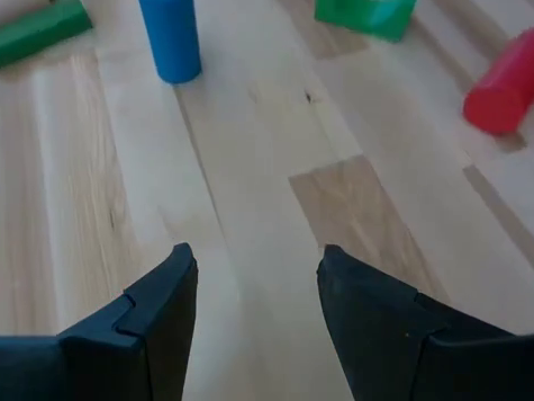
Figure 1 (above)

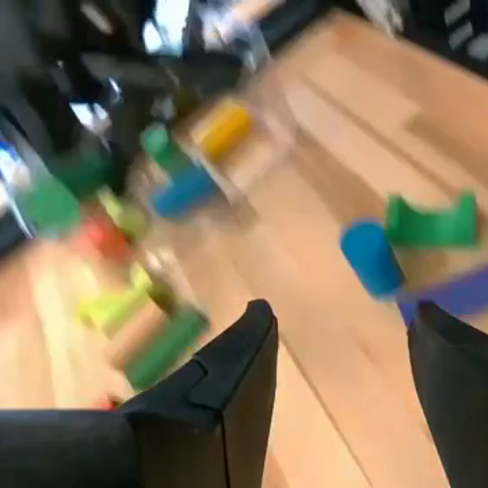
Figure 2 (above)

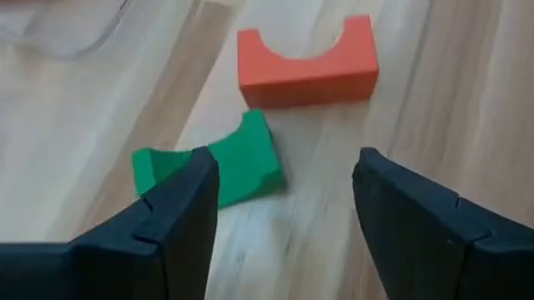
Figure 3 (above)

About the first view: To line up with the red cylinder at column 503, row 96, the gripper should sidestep right.
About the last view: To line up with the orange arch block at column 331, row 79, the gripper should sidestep right.
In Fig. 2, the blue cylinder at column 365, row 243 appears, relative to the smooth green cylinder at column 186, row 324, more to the right.
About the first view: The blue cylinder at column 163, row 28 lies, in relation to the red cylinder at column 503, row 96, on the left side of it in the image.
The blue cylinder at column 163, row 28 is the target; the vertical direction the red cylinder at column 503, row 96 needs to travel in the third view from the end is up.
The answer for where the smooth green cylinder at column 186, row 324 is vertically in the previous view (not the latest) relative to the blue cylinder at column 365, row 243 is down.
